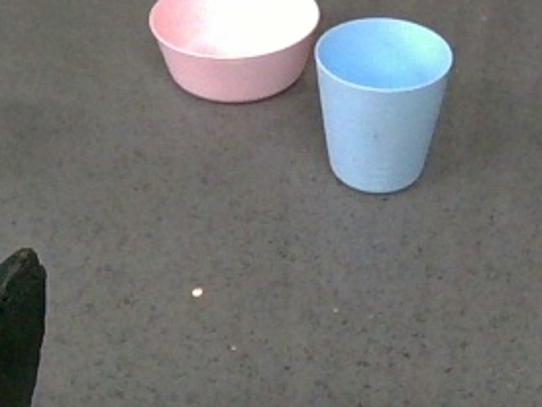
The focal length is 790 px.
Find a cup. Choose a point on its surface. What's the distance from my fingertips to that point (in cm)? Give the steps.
Where the fingertips would meet: pixel (362, 267), depth ~ 10.0 cm
Cup: pixel (385, 67), depth ~ 48.8 cm
Forward = object depth - fingertip depth = 48.8 - 10.0 = 38.8 cm
Right of the fingertips ~ 4.5 cm
Down from the fingertips ~ -3.7 cm
Total distance = sqrt(forward**2 + right**2 + down**2) = sqrt(38.8**2 + 4.5**2 + (-3.7)**2) = 39.2 cm
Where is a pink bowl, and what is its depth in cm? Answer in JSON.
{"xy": [232, 34], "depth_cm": 61.9}
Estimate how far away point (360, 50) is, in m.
0.48
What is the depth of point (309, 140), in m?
0.52
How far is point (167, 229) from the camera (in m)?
0.45
